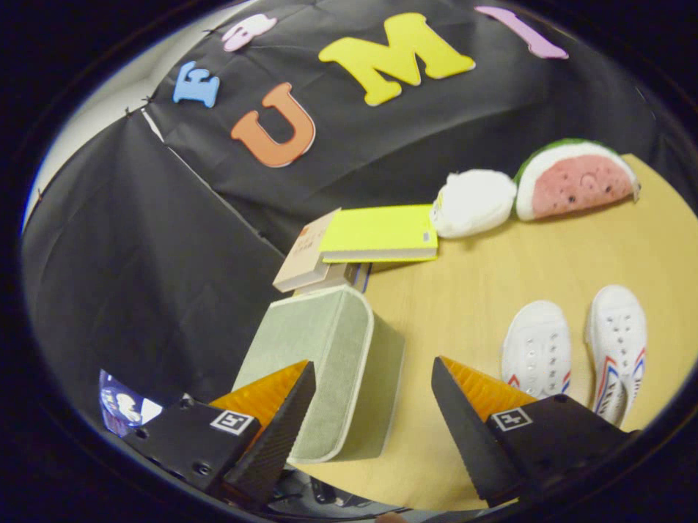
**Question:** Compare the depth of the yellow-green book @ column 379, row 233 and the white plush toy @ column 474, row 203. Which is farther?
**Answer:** the yellow-green book

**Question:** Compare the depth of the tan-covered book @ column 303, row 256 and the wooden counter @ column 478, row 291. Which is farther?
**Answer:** the tan-covered book

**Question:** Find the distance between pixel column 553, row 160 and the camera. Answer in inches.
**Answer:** 9.9 in

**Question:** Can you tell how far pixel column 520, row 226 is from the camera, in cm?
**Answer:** 37.8 cm

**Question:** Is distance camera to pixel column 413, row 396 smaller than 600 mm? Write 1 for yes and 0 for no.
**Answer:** 1

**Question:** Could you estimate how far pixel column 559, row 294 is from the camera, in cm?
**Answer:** 24.0 cm

